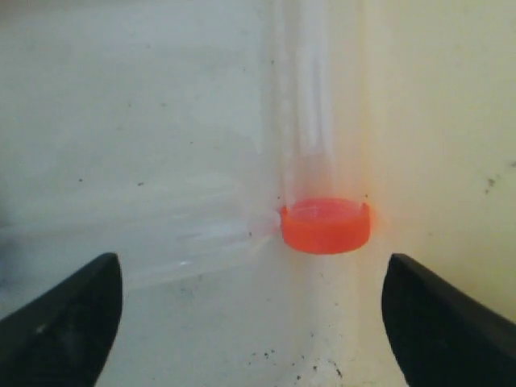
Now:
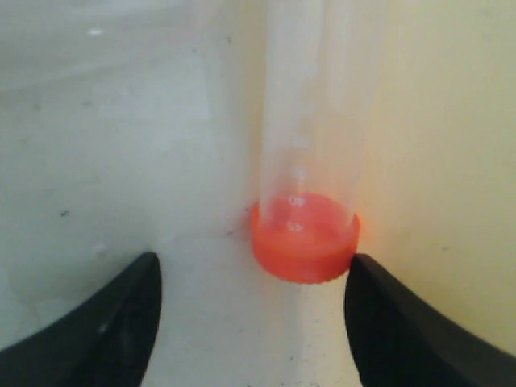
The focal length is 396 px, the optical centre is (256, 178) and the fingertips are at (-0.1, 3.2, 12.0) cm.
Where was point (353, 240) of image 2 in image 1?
[364, 219]
